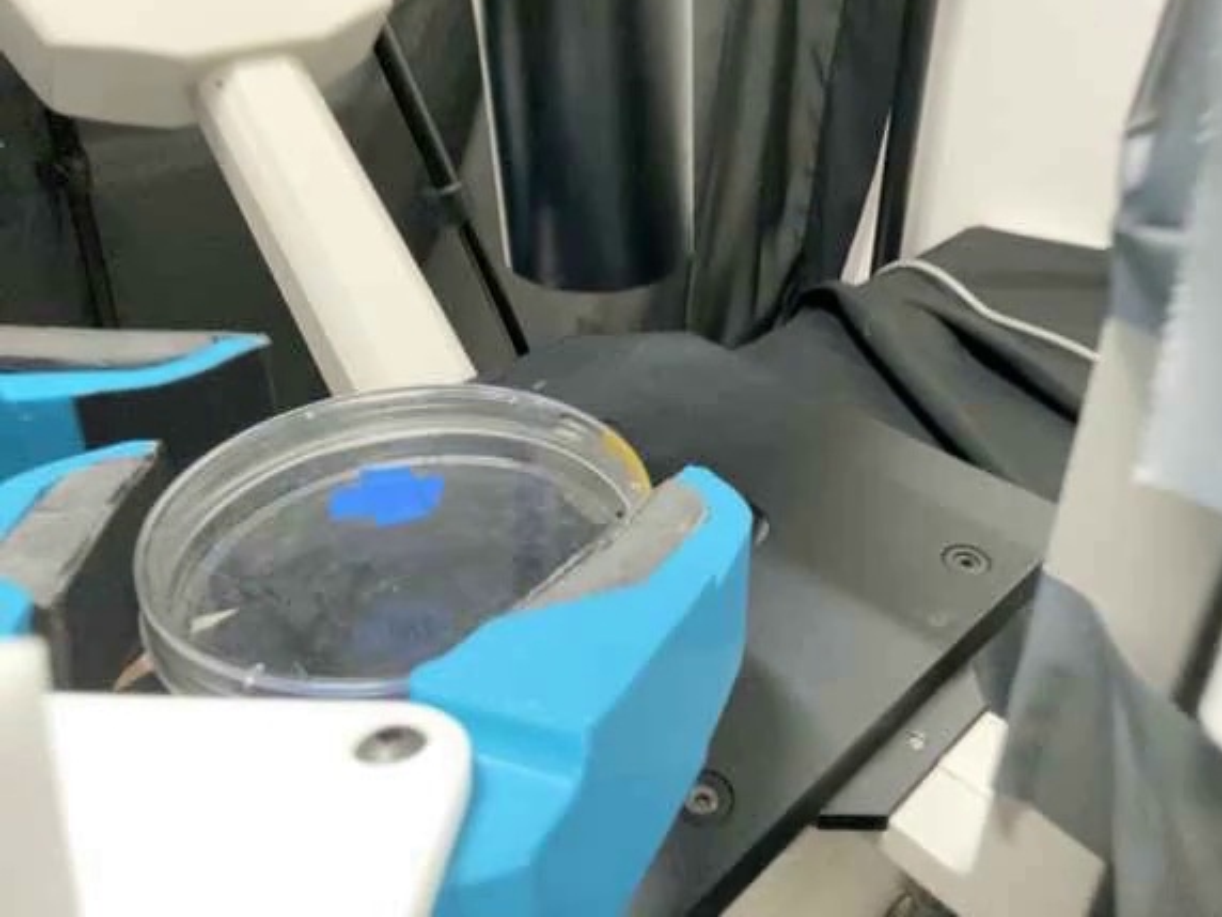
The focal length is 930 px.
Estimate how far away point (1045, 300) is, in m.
0.835
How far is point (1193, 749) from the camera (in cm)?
12.5
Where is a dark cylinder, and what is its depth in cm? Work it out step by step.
Position in the image: (586, 30)
Endpoints: (493, 120), (690, 116)
Span in pixels = √((690 − 493)² + (120 − 116)²) = 197 px
Physical span ≈ 4.2 cm
Depth = focal length × physical span ÷ span in pixels = 930 × 4.2 ÷ 197 = 19.8 cm
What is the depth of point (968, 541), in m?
0.251
